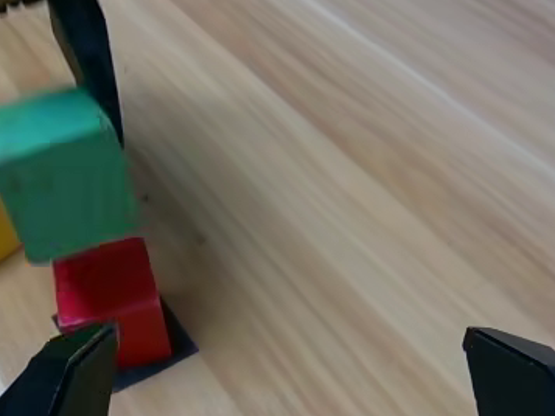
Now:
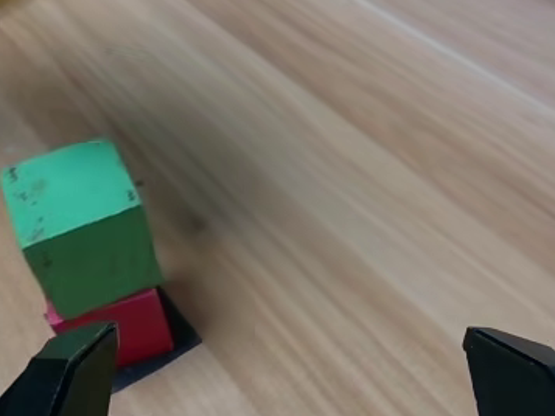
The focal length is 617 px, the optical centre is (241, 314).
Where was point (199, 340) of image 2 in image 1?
[196, 350]
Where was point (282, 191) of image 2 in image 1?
[281, 216]
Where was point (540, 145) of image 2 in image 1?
[523, 190]
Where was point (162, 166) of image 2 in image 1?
[171, 184]
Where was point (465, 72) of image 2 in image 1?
[460, 116]
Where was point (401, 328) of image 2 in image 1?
[383, 351]
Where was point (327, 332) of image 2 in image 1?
[314, 351]
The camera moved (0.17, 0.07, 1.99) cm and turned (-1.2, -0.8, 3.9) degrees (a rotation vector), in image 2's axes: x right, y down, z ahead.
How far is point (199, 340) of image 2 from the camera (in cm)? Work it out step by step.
Same point in image 1: (196, 350)
Lens distortion: small
Without the rotation = (196, 350) rotated by (1.2, 0.8, -3.9) degrees = (207, 340)
Disparity in x = 207 - 199 = 8 px, too small to triangulate
Depth ≈ 25.5 cm
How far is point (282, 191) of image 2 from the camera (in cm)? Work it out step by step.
Same point in image 1: (281, 216)
Lens distortion: small
Without the rotation = (281, 216) rotated by (1.2, 0.8, -3.9) degrees = (283, 200)
Disparity in y = 200 - 191 = 9 px, too small to triangulate
Depth ≈ 30.2 cm
